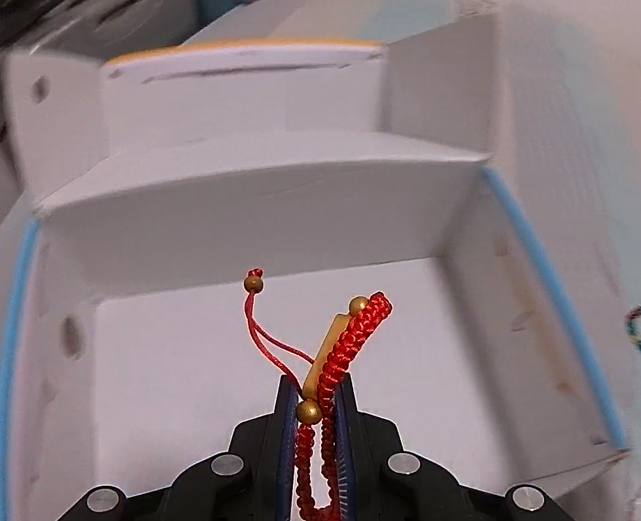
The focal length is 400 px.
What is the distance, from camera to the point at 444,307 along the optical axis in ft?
1.119

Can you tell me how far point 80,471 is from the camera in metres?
0.218

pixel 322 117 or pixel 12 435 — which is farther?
pixel 322 117

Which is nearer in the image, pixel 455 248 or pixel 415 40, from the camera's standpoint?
pixel 455 248

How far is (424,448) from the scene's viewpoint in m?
0.266

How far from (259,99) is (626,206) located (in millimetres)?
532

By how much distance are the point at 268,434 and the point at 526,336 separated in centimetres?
22.7

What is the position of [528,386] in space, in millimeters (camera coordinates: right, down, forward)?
(150, 87, 252)

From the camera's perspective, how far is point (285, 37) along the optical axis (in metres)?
0.652

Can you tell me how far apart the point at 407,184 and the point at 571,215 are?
0.290 m

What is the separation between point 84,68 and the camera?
32.9 cm

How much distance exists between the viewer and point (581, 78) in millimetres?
703

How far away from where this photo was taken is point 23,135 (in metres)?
0.216

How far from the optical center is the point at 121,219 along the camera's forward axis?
256 mm

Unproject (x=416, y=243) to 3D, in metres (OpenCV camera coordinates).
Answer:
(0.086, -0.016, 0.351)

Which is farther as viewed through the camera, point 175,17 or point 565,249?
point 175,17

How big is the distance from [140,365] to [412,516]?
0.280 metres

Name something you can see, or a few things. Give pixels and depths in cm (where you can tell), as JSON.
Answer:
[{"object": "red bracelet", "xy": [341, 352]}, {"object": "open white box", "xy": [252, 231], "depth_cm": 29.8}]
